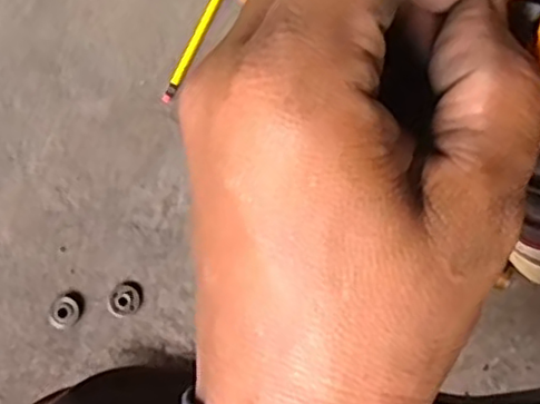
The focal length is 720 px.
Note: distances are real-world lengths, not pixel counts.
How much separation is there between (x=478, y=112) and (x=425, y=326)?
4.7 cm

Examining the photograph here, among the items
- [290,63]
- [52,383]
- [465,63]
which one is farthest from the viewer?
[52,383]

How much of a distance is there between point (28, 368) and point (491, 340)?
43.5cm

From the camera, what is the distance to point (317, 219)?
0.465ft

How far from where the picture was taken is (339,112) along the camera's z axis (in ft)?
0.460

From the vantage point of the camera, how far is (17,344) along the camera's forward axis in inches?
26.53

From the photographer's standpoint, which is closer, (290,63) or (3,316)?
(290,63)

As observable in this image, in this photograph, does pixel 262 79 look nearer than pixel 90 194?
Yes

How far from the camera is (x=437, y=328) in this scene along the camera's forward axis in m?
0.151

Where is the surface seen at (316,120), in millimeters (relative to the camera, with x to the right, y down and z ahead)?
(9, -16, 139)

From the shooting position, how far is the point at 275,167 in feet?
0.465

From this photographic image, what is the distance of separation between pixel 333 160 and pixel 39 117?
62.8cm

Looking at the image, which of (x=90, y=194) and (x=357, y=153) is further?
(x=90, y=194)

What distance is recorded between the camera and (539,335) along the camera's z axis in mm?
695

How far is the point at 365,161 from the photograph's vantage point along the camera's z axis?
142 mm

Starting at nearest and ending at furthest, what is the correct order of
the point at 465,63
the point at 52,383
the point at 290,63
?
the point at 290,63 → the point at 465,63 → the point at 52,383

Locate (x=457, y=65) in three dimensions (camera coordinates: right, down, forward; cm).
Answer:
(4.2, -3.1, 16.5)

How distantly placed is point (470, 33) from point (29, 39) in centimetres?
65.1

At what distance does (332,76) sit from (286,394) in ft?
0.213

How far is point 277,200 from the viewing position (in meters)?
0.143

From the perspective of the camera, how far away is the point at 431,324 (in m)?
0.150

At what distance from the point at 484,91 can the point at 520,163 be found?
0.056ft

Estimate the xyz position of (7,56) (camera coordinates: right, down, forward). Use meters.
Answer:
(-0.270, -0.150, 0.727)
